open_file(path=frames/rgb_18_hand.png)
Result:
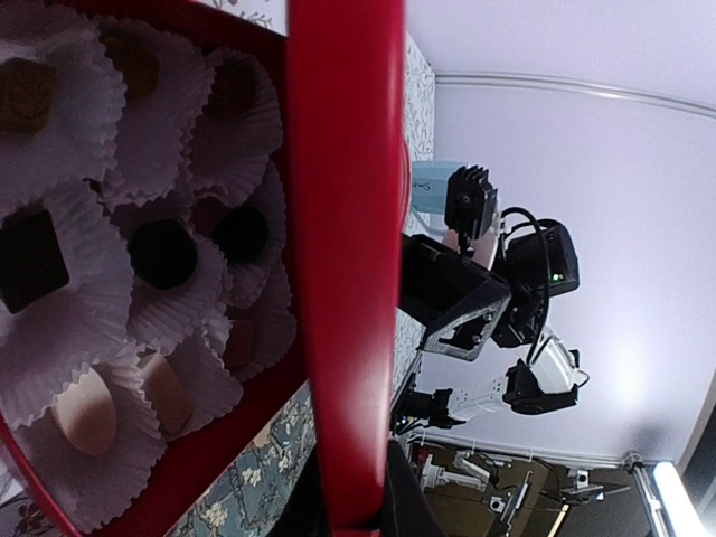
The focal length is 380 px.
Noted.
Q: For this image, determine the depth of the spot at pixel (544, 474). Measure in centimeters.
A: 95.4 cm
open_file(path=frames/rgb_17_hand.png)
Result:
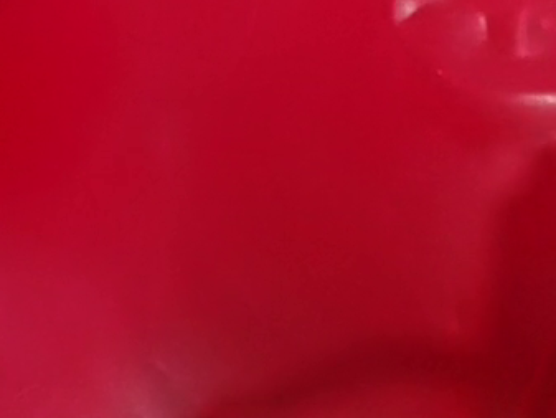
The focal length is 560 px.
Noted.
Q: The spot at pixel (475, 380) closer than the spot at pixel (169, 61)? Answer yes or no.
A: yes
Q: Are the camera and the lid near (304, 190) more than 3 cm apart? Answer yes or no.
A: yes
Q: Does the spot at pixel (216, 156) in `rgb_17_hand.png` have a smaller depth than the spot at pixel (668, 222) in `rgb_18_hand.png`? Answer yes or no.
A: yes
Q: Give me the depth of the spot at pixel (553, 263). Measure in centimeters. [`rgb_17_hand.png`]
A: 6.7 cm
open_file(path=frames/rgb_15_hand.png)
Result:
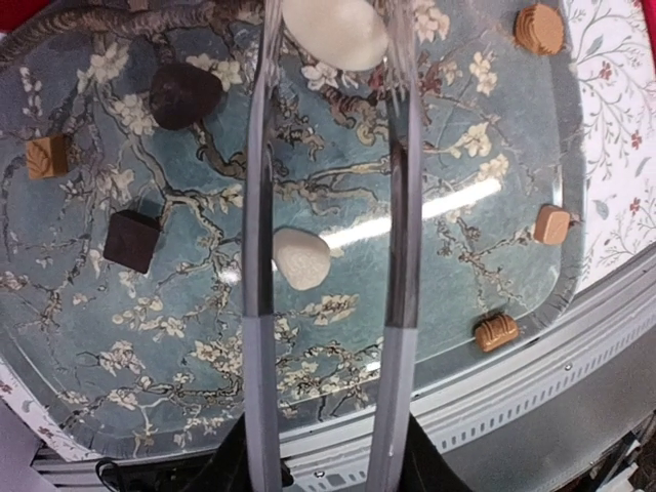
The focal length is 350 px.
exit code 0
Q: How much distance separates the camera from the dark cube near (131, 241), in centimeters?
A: 15.7 cm
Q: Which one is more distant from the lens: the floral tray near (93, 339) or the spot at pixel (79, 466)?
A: the spot at pixel (79, 466)
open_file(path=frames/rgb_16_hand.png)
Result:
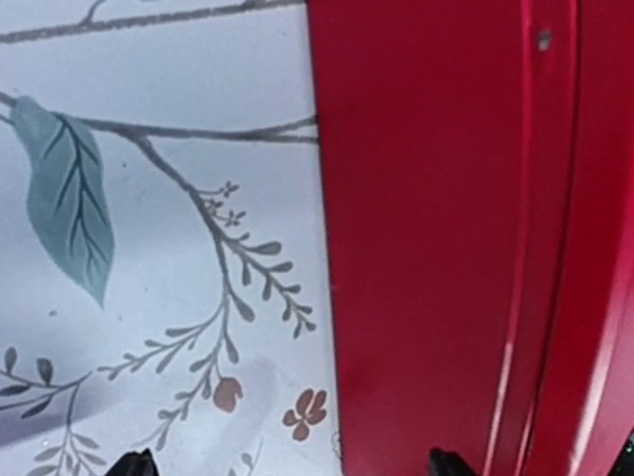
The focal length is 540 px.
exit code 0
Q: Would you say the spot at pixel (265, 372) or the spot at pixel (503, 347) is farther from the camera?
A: the spot at pixel (265, 372)
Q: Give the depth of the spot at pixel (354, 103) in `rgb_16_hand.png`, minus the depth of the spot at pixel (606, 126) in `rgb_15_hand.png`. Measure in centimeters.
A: -8.9 cm
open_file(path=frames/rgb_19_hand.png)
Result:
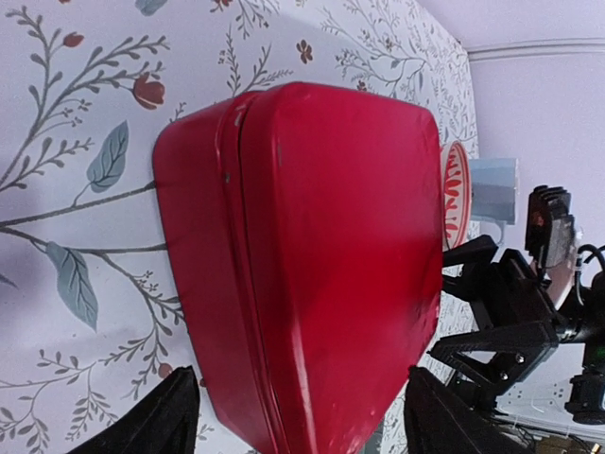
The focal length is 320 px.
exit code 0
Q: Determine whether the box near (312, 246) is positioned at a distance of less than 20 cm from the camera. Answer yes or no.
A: yes
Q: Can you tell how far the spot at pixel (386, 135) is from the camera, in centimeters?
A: 14.5 cm
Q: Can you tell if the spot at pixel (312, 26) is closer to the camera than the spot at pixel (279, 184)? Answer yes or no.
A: no
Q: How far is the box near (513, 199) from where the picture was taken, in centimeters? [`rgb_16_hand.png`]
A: 8.9 cm
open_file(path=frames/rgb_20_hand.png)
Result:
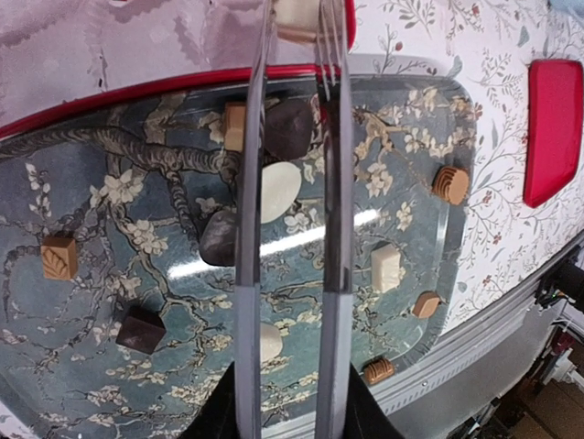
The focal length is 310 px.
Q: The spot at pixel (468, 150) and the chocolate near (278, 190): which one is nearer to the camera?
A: the chocolate near (278, 190)
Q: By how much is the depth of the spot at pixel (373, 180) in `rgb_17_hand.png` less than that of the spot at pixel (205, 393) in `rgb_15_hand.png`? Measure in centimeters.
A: 14.7 cm
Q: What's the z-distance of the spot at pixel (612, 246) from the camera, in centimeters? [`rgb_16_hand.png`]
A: 7.8 cm
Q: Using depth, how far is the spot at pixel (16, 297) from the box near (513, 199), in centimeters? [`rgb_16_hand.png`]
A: 8.9 cm
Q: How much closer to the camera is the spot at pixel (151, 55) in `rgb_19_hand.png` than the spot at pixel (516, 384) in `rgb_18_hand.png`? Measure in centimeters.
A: 46.7 cm
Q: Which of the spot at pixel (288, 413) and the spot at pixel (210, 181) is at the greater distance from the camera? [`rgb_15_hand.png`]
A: the spot at pixel (288, 413)
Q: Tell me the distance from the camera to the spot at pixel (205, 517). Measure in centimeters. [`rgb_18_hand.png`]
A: 20.1 cm
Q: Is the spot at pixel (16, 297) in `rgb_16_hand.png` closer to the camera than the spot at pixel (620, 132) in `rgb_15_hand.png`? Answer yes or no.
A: yes
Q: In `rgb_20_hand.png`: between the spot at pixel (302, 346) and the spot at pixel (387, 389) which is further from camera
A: the spot at pixel (387, 389)
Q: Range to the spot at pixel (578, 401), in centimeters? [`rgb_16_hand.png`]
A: 9.1 cm
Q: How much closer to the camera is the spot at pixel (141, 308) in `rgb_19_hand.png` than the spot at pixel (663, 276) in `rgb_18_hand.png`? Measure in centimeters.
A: 64.9 cm
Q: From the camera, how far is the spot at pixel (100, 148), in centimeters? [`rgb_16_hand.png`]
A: 8.9 cm
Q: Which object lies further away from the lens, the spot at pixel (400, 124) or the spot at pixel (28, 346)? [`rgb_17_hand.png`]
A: the spot at pixel (28, 346)
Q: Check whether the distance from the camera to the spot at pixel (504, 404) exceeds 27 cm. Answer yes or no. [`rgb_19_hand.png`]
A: yes
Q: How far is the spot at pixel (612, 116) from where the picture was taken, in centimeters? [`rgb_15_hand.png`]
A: 19.6 cm
